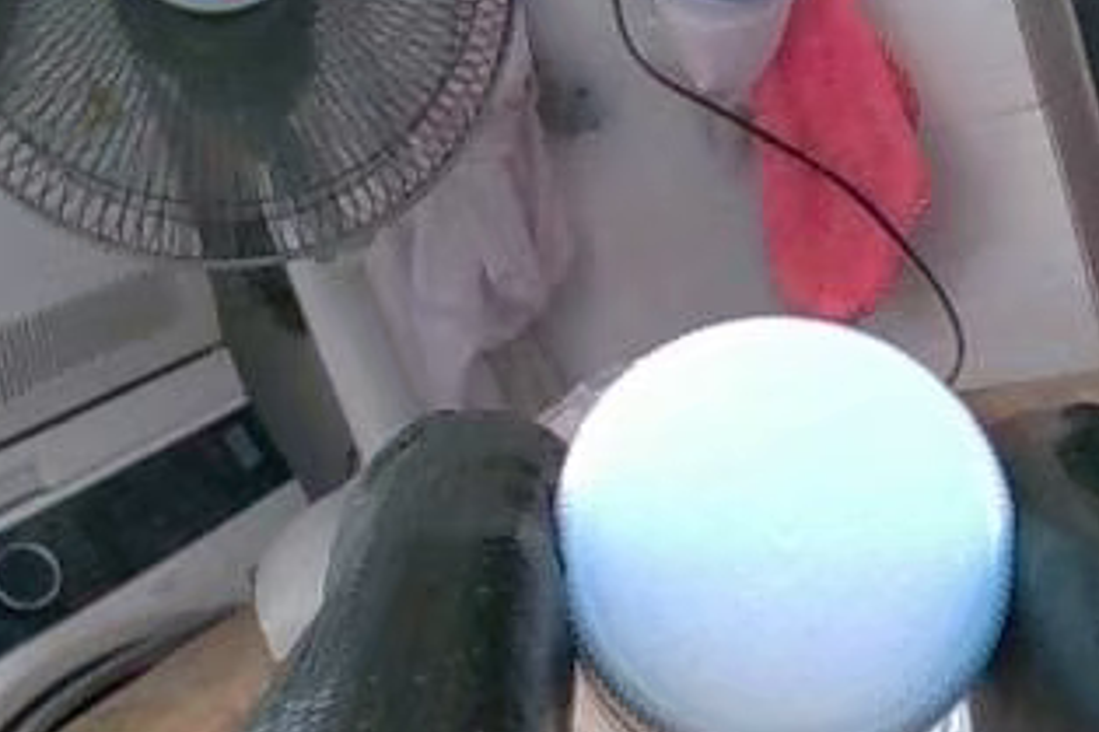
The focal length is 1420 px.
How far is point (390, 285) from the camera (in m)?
0.94
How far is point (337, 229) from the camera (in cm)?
81.9
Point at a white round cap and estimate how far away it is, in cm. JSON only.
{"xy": [785, 520], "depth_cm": 8.7}
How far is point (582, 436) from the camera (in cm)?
9.2
